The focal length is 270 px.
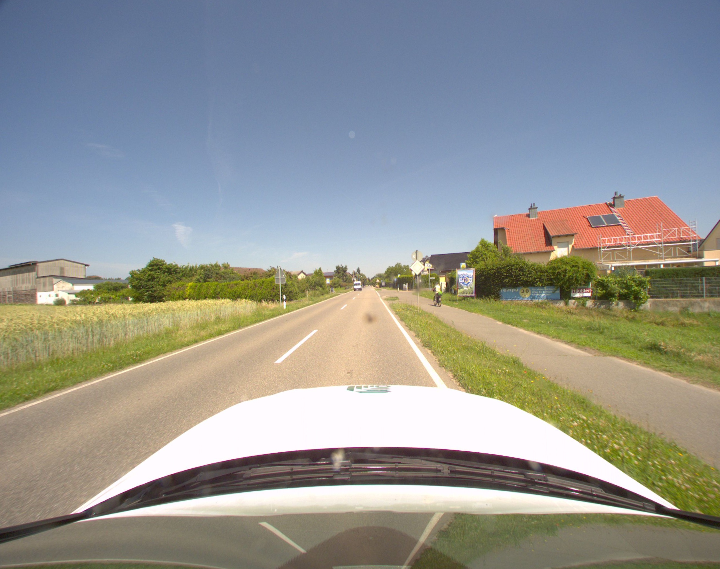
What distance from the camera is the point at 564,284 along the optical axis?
18760 mm

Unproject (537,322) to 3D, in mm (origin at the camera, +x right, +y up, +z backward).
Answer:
(7427, -1707, -11614)

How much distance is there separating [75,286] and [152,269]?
125 feet

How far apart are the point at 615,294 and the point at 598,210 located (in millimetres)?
16816

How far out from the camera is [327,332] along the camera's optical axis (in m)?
8.79

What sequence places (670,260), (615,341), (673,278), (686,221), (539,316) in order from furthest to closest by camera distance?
1. (686,221)
2. (670,260)
3. (673,278)
4. (539,316)
5. (615,341)

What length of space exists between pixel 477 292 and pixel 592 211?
18462 mm

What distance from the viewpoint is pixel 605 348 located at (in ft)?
23.8

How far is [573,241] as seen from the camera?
87.4 ft

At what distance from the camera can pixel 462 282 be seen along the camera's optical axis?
2212cm

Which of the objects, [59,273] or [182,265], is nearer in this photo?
[182,265]

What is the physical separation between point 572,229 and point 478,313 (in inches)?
775

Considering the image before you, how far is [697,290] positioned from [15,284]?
5253 inches

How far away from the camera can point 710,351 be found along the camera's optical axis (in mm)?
7252

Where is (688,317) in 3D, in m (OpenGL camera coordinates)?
(18.97, -1.98, -15.80)

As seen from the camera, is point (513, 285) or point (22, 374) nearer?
point (22, 374)

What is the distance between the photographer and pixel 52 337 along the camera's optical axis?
6627mm

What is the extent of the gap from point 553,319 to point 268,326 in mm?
12242

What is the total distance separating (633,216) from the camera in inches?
1062

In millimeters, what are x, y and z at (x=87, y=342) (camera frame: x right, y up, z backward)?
(-7507, -1586, -7282)

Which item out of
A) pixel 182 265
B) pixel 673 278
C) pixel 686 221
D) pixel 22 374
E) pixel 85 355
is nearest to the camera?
pixel 22 374

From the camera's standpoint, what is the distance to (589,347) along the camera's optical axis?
24.7 feet

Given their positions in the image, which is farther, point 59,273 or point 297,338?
point 59,273
